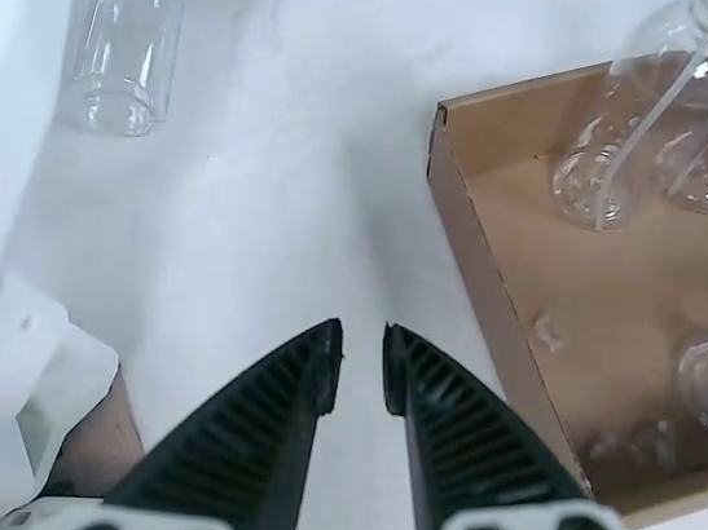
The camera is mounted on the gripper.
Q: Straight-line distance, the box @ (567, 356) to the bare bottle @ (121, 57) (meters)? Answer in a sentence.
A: The vector from the box @ (567, 356) to the bare bottle @ (121, 57) has a length of 0.276m.
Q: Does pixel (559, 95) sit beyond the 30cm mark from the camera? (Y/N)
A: N
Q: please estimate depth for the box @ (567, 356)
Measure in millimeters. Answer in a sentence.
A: The box @ (567, 356) is at a depth of 243mm.
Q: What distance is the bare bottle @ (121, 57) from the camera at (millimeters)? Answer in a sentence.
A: The camera sees the bare bottle @ (121, 57) at a depth of 325mm.
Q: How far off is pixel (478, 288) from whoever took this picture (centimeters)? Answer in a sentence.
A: In camera coordinates, pixel (478, 288) has a depth of 23.9cm.
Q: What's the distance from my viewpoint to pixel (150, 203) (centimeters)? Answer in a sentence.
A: Pixel (150, 203) sits 28.4cm from the camera.
